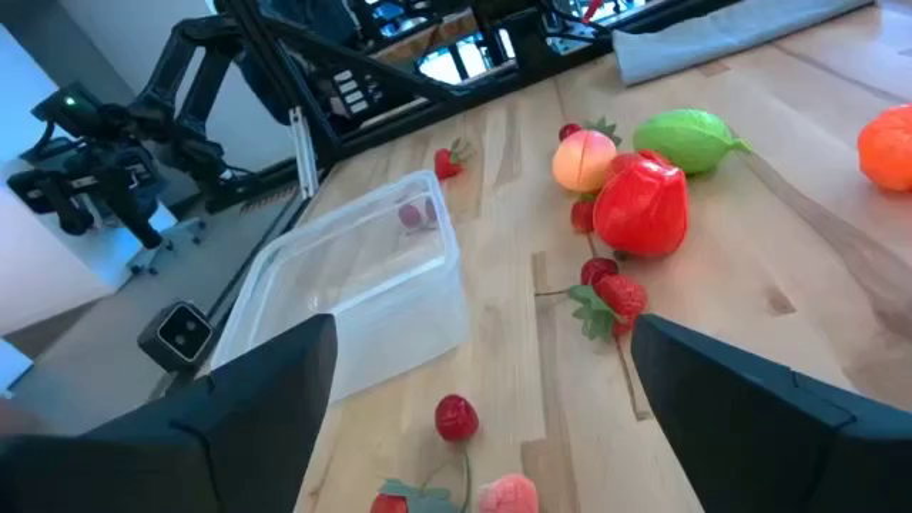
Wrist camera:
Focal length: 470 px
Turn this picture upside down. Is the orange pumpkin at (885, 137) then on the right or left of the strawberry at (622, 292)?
left

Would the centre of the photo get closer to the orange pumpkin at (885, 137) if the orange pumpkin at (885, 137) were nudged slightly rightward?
no

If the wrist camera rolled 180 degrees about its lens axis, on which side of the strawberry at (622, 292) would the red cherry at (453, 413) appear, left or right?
right

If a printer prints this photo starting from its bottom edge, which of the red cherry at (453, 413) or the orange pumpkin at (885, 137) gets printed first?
the red cherry

